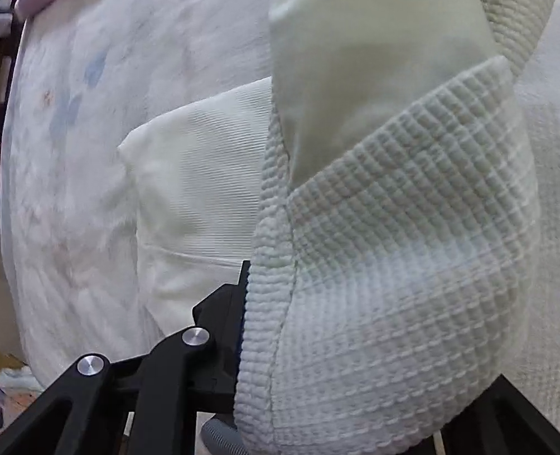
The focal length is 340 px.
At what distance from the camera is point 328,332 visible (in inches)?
2.69

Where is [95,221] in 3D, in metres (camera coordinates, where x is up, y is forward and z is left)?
(0.002, 0.326, 0.193)

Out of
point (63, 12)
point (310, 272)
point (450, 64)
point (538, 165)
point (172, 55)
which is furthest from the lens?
point (63, 12)

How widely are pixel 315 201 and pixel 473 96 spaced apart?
39 mm

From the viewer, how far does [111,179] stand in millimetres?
307

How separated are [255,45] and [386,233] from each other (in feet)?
0.716

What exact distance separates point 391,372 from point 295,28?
0.076 m

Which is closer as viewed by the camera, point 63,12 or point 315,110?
point 315,110

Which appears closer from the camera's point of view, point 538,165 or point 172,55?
point 538,165

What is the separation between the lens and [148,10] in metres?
0.284

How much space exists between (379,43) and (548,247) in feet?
0.607

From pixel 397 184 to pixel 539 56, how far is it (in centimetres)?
18.2

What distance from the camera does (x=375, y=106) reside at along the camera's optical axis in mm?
65

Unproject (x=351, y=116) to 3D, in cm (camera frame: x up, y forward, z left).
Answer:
(2.3, 6.8, -1.5)

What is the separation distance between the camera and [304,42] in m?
0.069

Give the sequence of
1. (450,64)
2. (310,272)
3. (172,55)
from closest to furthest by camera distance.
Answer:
(450,64), (310,272), (172,55)

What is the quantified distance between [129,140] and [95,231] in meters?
0.133

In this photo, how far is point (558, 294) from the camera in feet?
0.529

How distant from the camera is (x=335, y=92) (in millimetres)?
68

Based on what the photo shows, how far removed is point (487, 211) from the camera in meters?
0.055

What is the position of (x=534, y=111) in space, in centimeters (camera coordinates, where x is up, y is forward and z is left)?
(6.4, 15.6, -15.4)

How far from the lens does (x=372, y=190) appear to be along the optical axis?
67 mm

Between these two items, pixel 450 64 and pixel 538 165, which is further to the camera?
pixel 538 165
